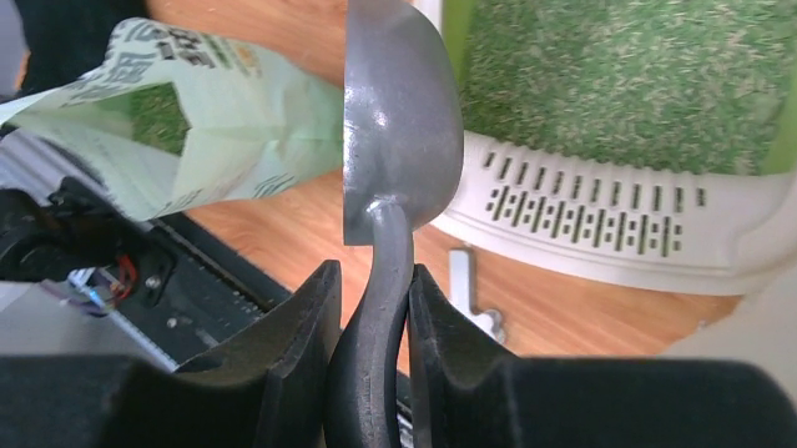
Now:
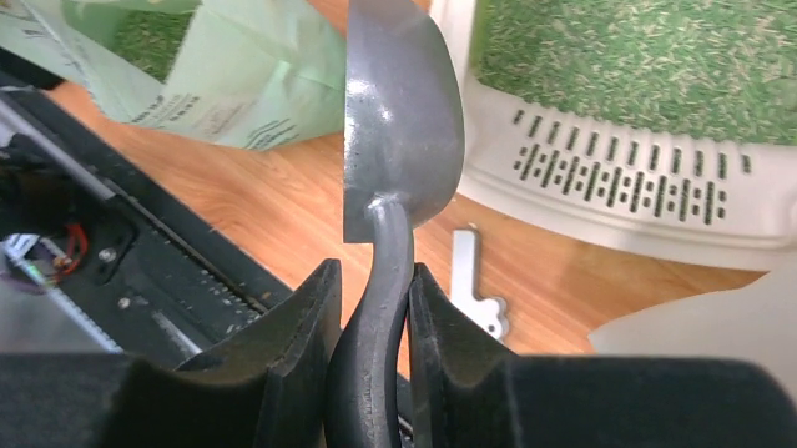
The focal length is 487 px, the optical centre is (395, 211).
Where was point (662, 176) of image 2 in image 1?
[623, 212]
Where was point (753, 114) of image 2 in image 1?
[727, 129]
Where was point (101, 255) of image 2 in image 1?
[148, 282]
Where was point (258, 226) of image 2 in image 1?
[277, 251]
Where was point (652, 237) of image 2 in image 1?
[614, 268]
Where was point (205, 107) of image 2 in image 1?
[207, 190]
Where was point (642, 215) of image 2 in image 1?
[604, 249]
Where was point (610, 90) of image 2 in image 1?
[587, 113]
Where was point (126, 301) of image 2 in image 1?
[173, 321]
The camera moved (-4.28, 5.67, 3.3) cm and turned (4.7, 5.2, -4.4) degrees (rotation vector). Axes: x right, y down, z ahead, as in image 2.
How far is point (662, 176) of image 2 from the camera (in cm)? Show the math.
Match in image 1: (623, 212)
Lens distortion: small
Corrected for the turn = (623, 212) rotated by (-4.7, -5.2, 4.4) degrees = (570, 267)
Disparity in x = 570 - 662 = -92 px
Pixels from centre = 570 - 395 = 175 px
Depth = (focal length × move right - pixels from centre × move ahead) / disparity = (487 × (-4.28) - 175 × 3.3) / (-92) = (-2084.36 - 577.5) / (-92) = -2661.86 / (-92) = 28.9 cm
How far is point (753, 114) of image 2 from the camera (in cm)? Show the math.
Match in image 1: (727, 129)
Lens distortion: small
Corrected for the turn = (727, 129) rotated by (-4.7, -5.2, 4.4) degrees = (667, 195)
Disparity in x = 667 - 753 = -86 px
Pixels from centre = 667 - 395 = 272 px
Depth = (focal length × move right - pixels from centre × move ahead) / disparity = (487 × (-4.28) - 272 × 3.3) / (-86) = (-2084.36 - 897.6) / (-86) = -2981.96 / (-86) = 34.7 cm
